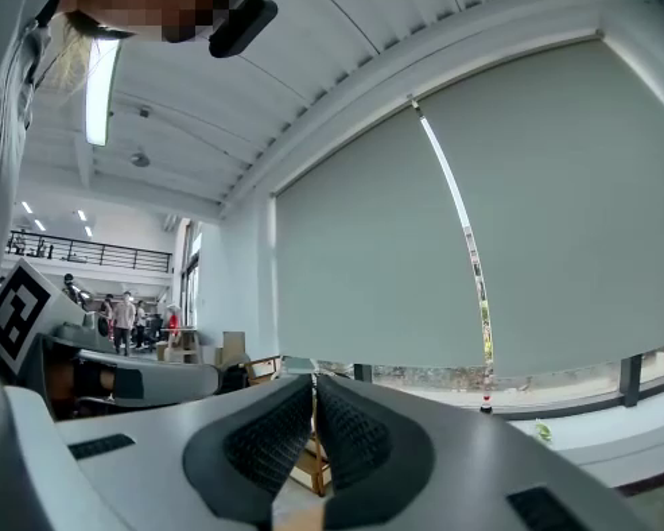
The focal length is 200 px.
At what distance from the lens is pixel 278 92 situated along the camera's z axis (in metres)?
1.495

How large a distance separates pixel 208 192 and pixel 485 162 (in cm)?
328.3

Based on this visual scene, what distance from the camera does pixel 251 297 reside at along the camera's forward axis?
2.115 meters

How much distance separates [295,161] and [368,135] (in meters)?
0.799

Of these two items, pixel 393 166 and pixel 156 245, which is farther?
pixel 156 245

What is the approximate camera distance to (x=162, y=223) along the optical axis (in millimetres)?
5466

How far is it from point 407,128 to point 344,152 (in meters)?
0.617

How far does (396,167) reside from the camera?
1425 mm

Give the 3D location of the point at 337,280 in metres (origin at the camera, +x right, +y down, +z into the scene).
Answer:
(0.045, 0.125, 1.635)

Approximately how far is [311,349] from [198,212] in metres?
2.695

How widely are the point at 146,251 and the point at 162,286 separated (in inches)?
50.34

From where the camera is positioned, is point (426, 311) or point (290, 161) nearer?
point (426, 311)

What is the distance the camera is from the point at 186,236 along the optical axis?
18.465 ft

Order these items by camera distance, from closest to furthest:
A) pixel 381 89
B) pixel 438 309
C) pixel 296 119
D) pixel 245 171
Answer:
pixel 438 309 → pixel 381 89 → pixel 296 119 → pixel 245 171

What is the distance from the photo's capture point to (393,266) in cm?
135.0

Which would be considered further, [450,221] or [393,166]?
[393,166]

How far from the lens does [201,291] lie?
3365 mm

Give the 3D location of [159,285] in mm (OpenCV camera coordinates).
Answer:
(-5477, 585, 5138)

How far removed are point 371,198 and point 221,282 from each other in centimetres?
240.1

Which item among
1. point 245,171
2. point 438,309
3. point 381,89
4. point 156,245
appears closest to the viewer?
point 438,309

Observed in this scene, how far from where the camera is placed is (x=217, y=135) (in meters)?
1.788

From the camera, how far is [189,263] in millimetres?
5138

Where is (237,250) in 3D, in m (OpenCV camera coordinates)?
(-1.236, -0.212, 2.490)
